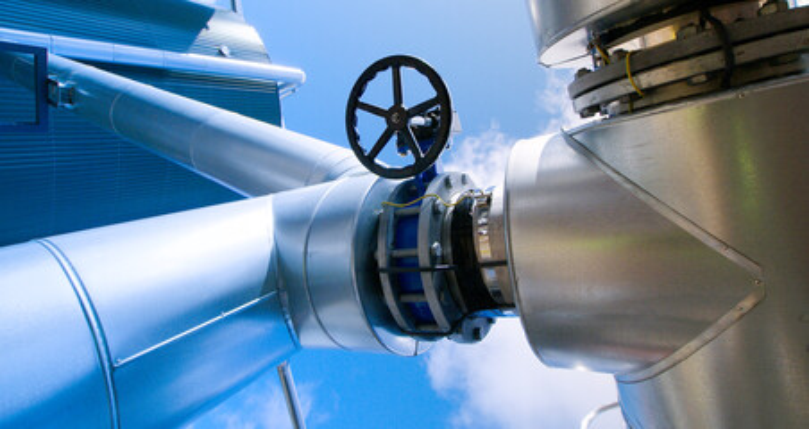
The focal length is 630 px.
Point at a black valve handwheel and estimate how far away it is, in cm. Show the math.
Pixel: (400, 118)
Opposite edges: (394, 177), (407, 56)
Apparent size = sqrt((407 - 394)^2 + (177 - 56)^2) = 122 px
Physical size: about 30.0 cm
Depth = focal length * physical size / apparent size = 630 * 30.0 / 122 = 154.9 cm
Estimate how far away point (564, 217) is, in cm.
114.6
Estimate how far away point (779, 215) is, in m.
0.971
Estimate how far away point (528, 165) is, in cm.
123.0
